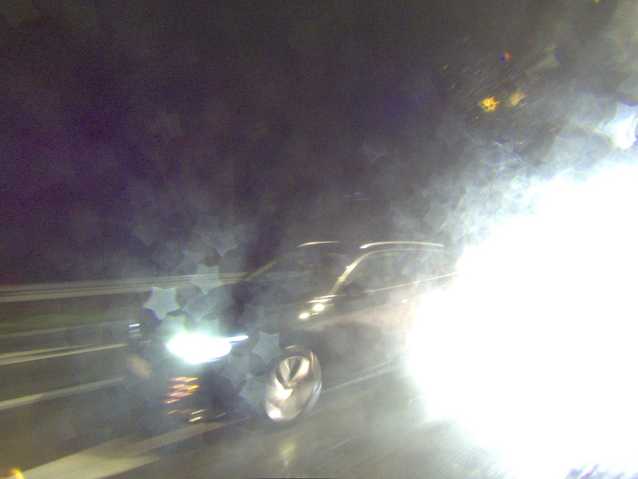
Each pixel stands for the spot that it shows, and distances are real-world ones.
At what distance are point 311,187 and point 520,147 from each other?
78.7 ft

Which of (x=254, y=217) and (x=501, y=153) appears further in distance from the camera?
(x=501, y=153)

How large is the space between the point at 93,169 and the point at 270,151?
6910mm

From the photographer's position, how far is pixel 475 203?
1157 inches

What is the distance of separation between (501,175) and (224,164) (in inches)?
1003

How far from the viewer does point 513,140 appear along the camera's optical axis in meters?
33.5

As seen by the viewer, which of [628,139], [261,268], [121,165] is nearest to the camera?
[261,268]

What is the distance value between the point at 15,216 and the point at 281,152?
38.4 feet

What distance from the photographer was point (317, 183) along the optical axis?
62.0 ft

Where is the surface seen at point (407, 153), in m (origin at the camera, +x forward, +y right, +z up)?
(26.61, 5.85, 5.50)

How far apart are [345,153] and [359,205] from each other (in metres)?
4.14

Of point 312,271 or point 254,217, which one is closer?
point 312,271

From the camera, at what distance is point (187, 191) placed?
1260cm

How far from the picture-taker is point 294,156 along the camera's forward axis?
18.1 metres

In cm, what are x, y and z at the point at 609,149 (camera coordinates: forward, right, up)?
(6659, 4649, 1393)

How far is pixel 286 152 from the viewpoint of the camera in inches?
736

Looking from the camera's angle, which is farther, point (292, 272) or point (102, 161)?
point (102, 161)

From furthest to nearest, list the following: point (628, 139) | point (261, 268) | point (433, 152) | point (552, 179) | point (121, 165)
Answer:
point (628, 139) → point (552, 179) → point (433, 152) → point (121, 165) → point (261, 268)

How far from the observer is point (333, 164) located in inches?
768

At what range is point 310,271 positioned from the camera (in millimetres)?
3900

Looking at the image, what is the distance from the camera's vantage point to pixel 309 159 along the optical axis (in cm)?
1991

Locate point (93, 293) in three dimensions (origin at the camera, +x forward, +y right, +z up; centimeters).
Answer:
(760, -448, -103)

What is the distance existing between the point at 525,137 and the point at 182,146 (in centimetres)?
3127
